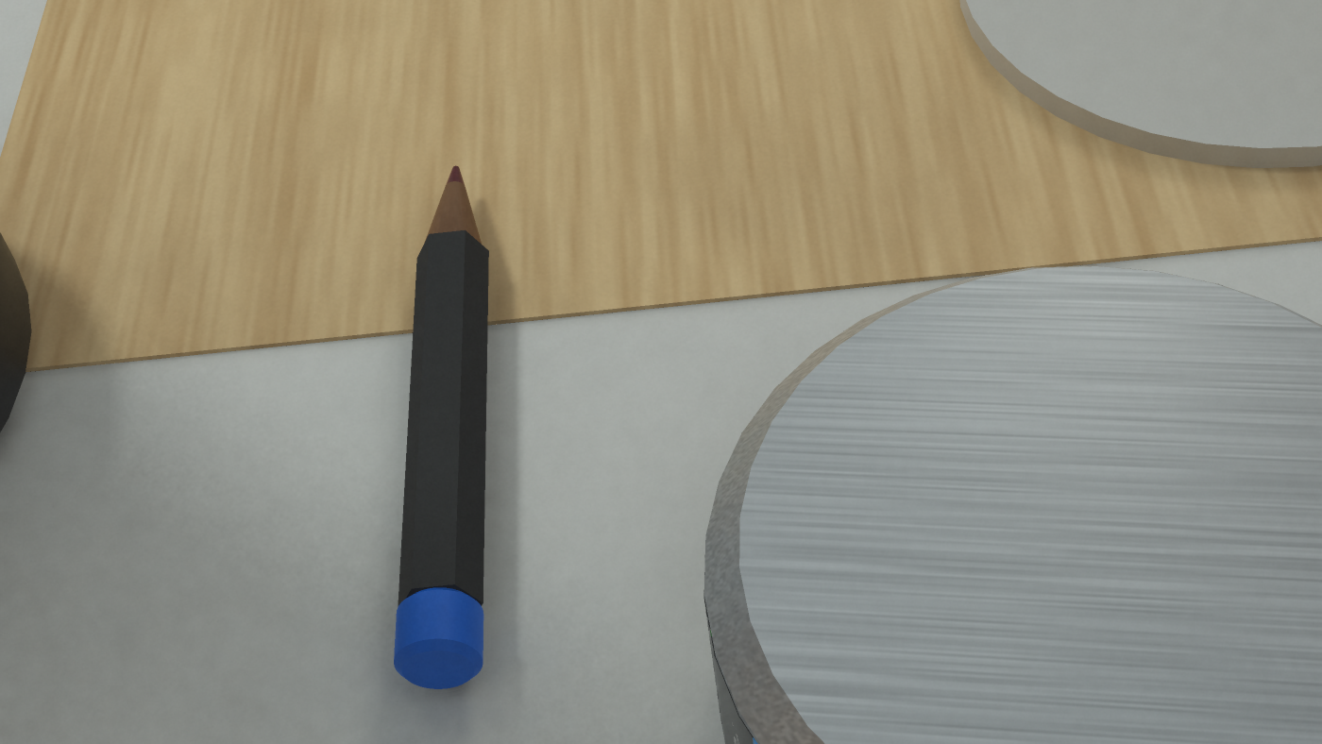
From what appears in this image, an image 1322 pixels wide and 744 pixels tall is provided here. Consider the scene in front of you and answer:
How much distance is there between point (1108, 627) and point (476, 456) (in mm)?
91

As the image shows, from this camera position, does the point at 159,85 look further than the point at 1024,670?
Yes

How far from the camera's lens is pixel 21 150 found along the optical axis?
0.293 metres

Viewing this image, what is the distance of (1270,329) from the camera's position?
19.7 cm

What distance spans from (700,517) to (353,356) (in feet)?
0.197

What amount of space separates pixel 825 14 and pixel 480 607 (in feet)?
0.429

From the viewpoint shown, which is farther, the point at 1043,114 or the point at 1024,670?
the point at 1043,114

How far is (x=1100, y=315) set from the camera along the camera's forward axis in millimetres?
200

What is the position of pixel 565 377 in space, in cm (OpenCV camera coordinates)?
(-1.4, 0.1, 24.9)

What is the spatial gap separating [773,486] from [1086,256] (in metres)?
0.087

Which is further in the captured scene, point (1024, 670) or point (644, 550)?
point (644, 550)

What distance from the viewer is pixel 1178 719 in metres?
0.166

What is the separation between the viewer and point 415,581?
0.704 feet

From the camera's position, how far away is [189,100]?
0.297 metres

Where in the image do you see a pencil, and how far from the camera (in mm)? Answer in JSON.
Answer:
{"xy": [446, 455], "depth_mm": 227}

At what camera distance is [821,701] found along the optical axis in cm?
17.1

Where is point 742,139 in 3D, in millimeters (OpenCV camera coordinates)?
(13, -37, 277)

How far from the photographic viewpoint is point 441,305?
0.245 metres
